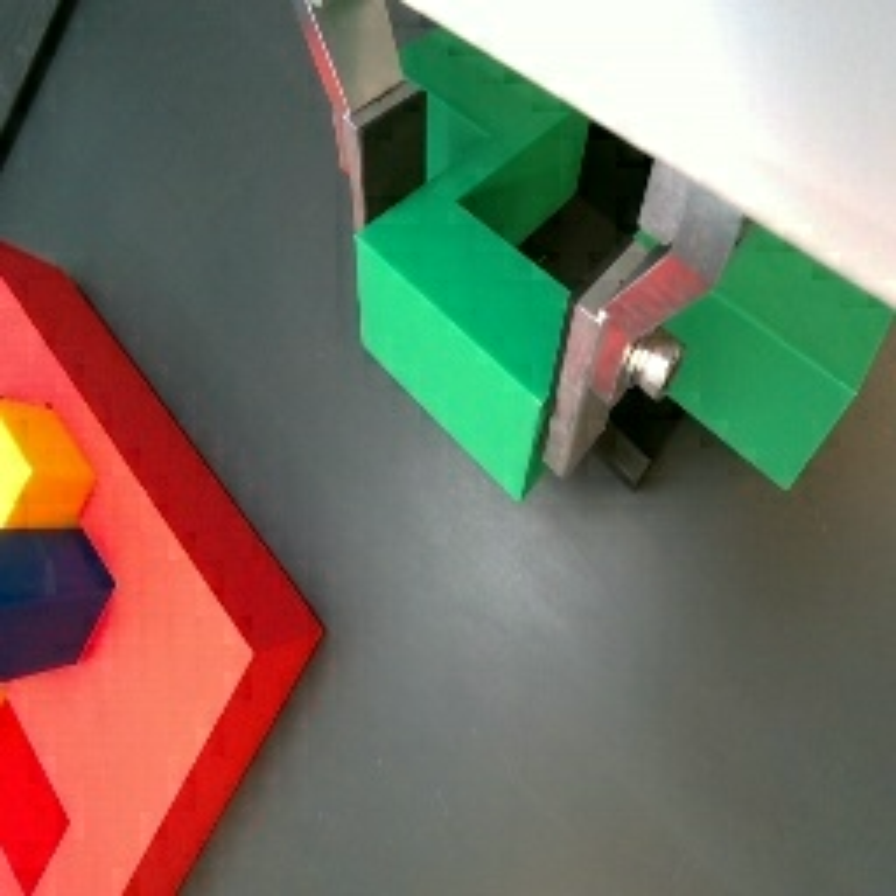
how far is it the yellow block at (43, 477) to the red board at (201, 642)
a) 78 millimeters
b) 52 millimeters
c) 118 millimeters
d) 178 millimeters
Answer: a) 78 millimeters
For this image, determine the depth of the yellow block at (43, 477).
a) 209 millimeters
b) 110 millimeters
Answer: a) 209 millimeters
